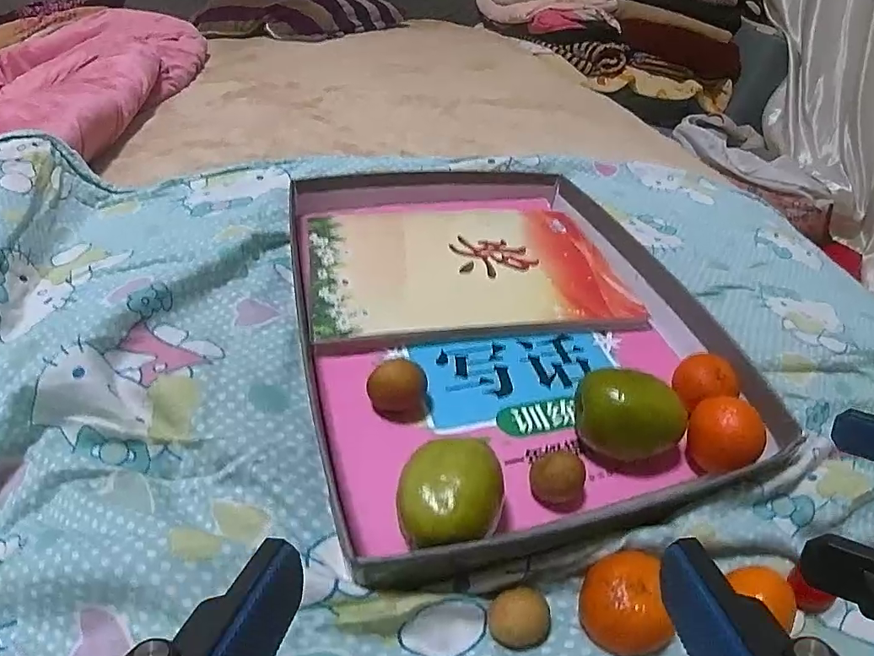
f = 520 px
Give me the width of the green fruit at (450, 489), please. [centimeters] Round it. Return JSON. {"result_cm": 4}
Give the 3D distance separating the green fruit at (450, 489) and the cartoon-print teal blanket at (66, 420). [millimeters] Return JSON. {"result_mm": 190}
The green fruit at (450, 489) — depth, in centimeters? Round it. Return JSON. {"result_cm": 18}
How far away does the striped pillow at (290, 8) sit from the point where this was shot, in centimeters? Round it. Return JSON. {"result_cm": 101}
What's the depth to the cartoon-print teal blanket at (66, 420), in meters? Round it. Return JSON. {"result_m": 0.19}
